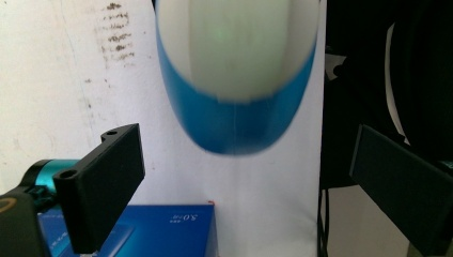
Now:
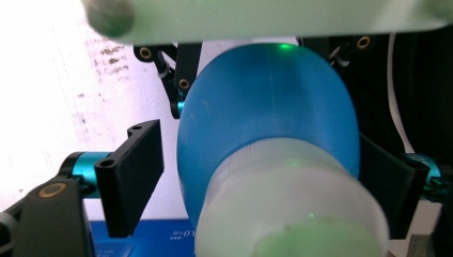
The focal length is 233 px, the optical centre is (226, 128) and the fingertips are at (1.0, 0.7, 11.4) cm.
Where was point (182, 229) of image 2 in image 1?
[181, 214]
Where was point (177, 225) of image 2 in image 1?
[177, 210]
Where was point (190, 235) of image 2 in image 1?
[190, 218]
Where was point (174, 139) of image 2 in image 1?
[176, 126]
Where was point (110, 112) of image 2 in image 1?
[115, 98]
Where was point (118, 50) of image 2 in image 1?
[124, 38]
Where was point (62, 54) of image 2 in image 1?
[71, 40]
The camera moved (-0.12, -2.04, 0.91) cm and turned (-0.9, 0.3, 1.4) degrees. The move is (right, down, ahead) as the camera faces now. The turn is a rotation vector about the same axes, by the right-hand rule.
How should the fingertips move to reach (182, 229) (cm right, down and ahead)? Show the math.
In image 1: (181, 214)
Lens distortion: small
Corrected for the turn = (181, 214) rotated by (0.9, -0.3, -1.4) degrees = (182, 211)
Shift in y = 211 − 229 = -18 px
Pixels from centre = 211 − 128 = 83 px
Depth = (focal length × move down − pixels from centre × move ahead) ÷ shift = (233 × (-2.04) − 83 × 0.91) ÷ (-18) = (-475.32 − 75.53) ÷ (-18) = -550.85 ÷ (-18) = 30.6 cm
Right of the camera = (x − centre x) × depth ÷ focal length = (182 − 226) × 30.6 ÷ 233 = -5.8 cm
Down from the camera = (y − centre y) × depth ÷ focal length = (229 − 128) × 30.6 ÷ 233 = 13.3 cm
From the fingertips = (right, down, depth) − fingertips = (-5.8, 13.3, 30.6) − (1.0, 0.7, 11.4) = (-6.8, 12.6, 19.2) cm
Between the fingers? no
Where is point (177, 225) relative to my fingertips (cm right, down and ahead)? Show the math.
In image 1: (177, 210)
Lens distortion: small
Corrected for the turn = (177, 210) rotated by (0.9, -0.3, -1.4) degrees = (178, 207)
Shift in y = 207 − 225 = -18 px
Pixels from centre = 207 − 128 = 79 px
Depth = (focal length × move down − pixels from centre × move ahead) ÷ shift = (233 × (-2.04) − 79 × 0.91) ÷ (-18) = (-475.32 − 71.89) ÷ (-18) = -547.21 ÷ (-18) = 30.4 cm
Right of the camera = (x − centre x) × depth ÷ focal length = (177 − 226) × 30.4 ÷ 233 = -6.4 cm
Down from the camera = (y − centre y) × depth ÷ focal length = (225 − 128) × 30.4 ÷ 233 = 12.7 cm
From the fingertips = (right, down, depth) − fingertips = (-6.4, 12.7, 30.4) − (1.0, 0.7, 11.4) = (-7.4, 12.0, 19.0) cm
Between the fingers? no
